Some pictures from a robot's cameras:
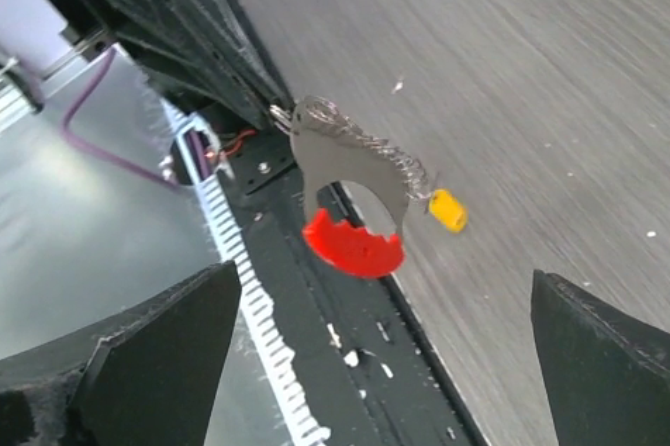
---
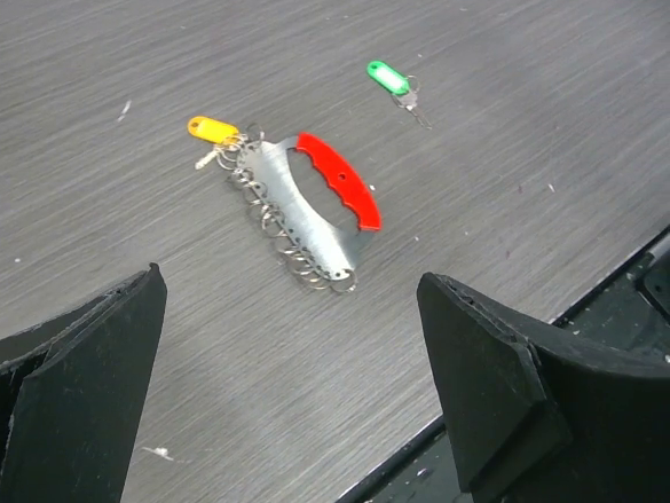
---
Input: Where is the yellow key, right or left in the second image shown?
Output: left
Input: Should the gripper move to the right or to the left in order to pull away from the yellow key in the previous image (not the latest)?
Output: left
